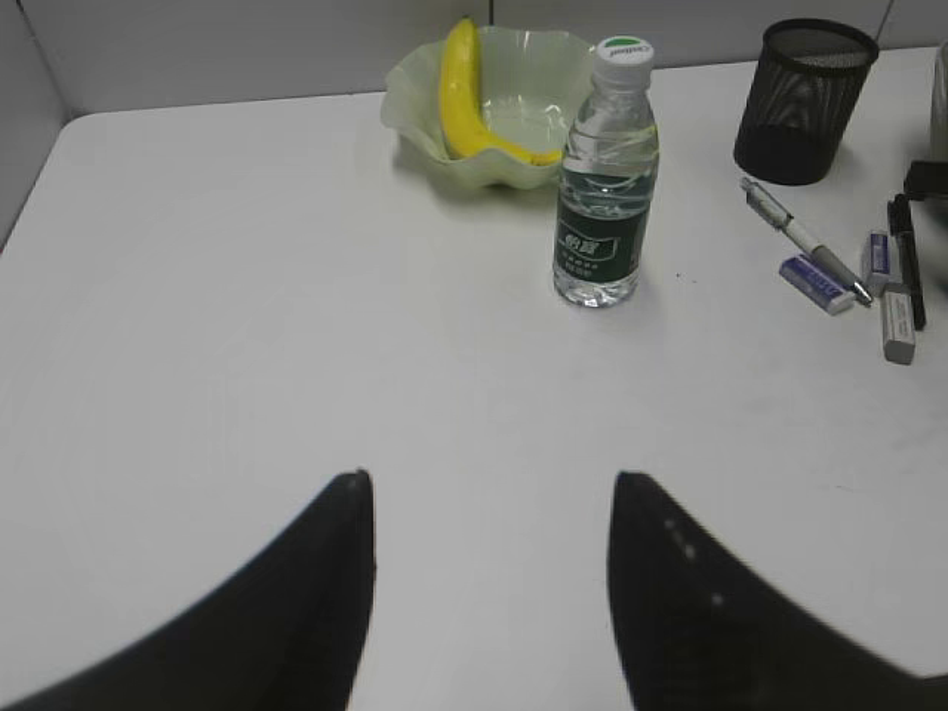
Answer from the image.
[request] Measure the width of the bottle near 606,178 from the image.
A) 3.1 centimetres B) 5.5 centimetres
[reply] B
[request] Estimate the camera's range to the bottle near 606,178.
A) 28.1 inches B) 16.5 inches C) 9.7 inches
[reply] B
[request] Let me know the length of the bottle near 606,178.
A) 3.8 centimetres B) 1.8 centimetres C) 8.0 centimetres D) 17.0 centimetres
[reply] D
